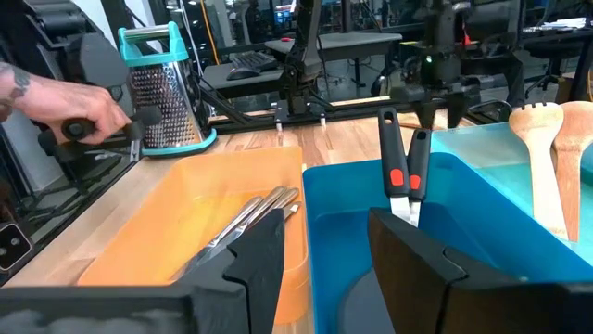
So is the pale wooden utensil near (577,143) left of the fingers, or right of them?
right

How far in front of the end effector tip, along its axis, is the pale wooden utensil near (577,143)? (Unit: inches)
9.2

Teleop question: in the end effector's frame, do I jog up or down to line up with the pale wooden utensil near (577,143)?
down

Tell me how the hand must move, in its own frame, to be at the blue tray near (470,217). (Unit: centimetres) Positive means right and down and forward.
[+17.2, +10.8, +19.1]

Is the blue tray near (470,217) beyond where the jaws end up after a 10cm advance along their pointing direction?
yes

